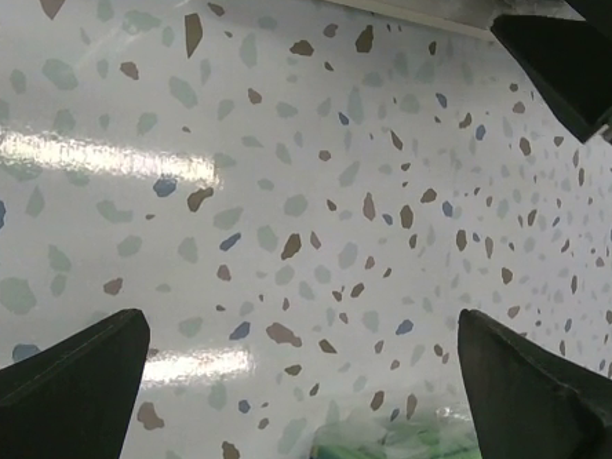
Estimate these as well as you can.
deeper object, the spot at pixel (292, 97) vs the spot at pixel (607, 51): the spot at pixel (292, 97)
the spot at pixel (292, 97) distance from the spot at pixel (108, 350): 26.7cm
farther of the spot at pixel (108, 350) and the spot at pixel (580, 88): the spot at pixel (580, 88)
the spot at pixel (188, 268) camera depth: 32.2cm
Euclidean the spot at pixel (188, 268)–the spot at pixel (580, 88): 24.5cm
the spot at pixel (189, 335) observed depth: 32.5cm
